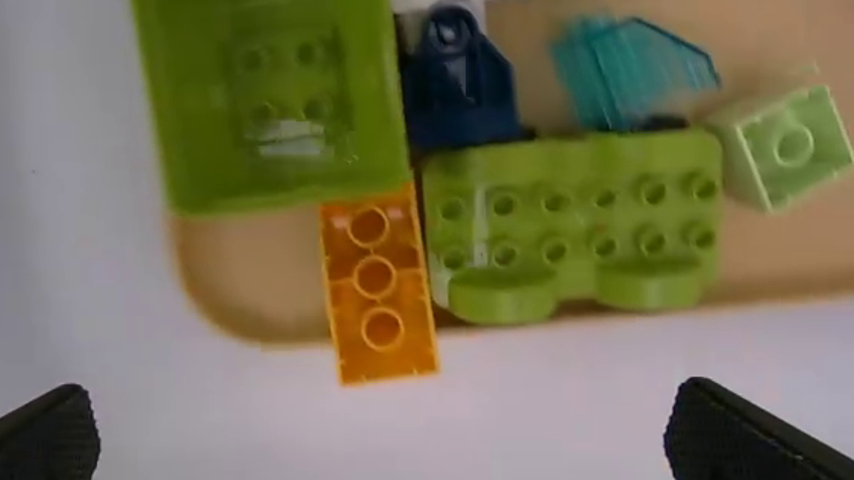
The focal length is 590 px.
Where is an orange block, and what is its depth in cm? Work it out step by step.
Position in the image: (373, 266)
Edges: (326, 291), (427, 277)
Size in pixels = sqrt((427 - 326)^2 + (291 - 277)^2) = 102 px
Real size: about 3.1 cm
Depth = focal length * real size / size in pixels = 590 * 3.1 / 102 = 17.9 cm
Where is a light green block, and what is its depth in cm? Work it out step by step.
Position in the image: (784, 142)
Edges: (767, 97), (798, 199)
Size in pixels = sqrt((798 - 767)^2 + (199 - 97)^2) = 107 px
Real size: about 3.4 cm
Depth = focal length * real size / size in pixels = 590 * 3.4 / 107 = 18.7 cm
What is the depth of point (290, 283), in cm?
20.8
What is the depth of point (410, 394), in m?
0.22
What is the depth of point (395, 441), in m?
0.23
